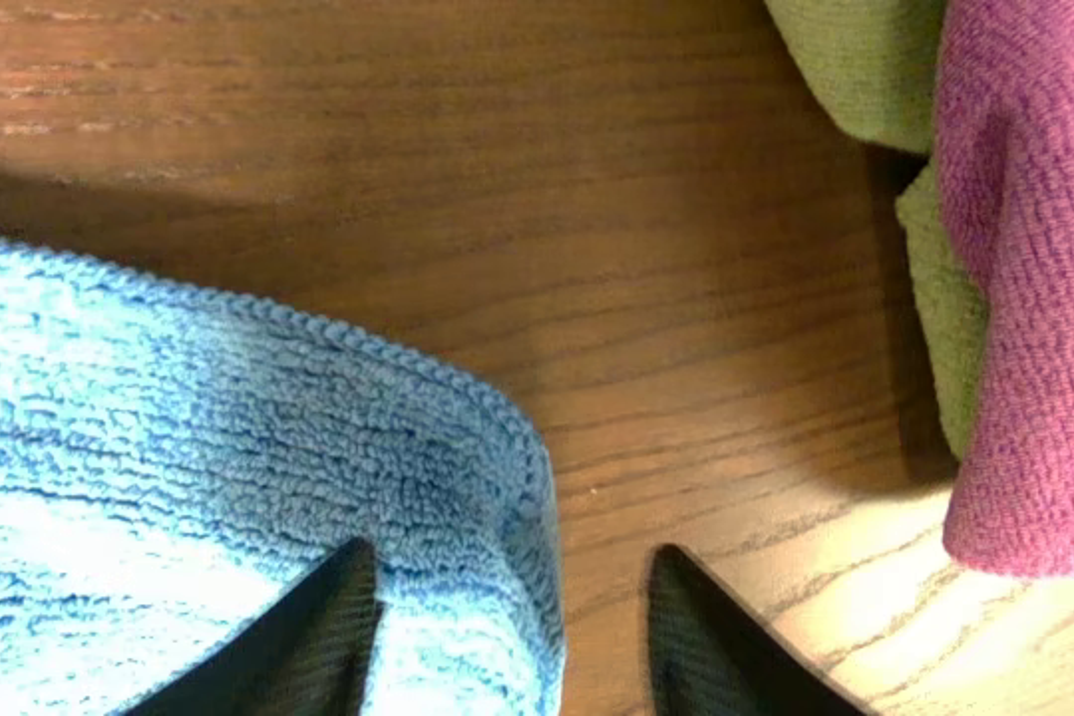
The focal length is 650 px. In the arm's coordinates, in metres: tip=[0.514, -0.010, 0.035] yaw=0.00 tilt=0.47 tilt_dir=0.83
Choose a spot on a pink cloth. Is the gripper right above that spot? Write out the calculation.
Pink cloth: pixel (1045, 90)
Where the gripper would land: (446, 505)
Gap right in the image ~ 0.093 m
Gap up in the image ~ 0.080 m
Image right, in the arm's axes = (cos(yaw), sin(yaw)) = (cos(0.00), sin(0.00)) = (1.000, 0.000)
Image up, in the arm's axes = (-sin(yaw), cos(yaw)) = (0.000, 1.000)
Move = gap right * image right + gap up * image up = 0.093 * (1.000, 0.000) + 0.080 * (0.000, 1.000) = (0.093, 0.080) m
New position = tip + move = (0.514, -0.010) + (0.093, 0.080) = (0.607, 0.070) m
Distance to move = sqrt(0.093**2 + 0.080**2) = 0.123 m
Lined up (within 0.02 m)? 0.123 >= 0.02, so no
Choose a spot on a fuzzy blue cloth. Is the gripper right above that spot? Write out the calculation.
Fuzzy blue cloth: pixel (152, 434)
Where the gripper would land: (446, 505)
Gap right in the image ~ -0.052 m
Gap up in the image ~ 0.021 m
Image right, in the arm's axes = (cos(yaw), sin(yaw)) = (cos(0.00), sin(0.00)) = (1.000, 0.000)
Image up, in the arm's axes = (-sin(yaw), cos(yaw)) = (0.000, 1.000)
Move = gap right * image right + gap up * image up = -0.052 * (1.000, 0.000) + 0.021 * (0.000, 1.000) = (-0.052, 0.021) m
New position = tip + move = (0.514, -0.010) + (-0.052, 0.021) = (0.462, 0.011) m
Distance to move = sqrt((-0.052)**2 + 0.021**2) = 0.056 m
Lined up (within 0.02 m)? 0.056 >= 0.02, so no
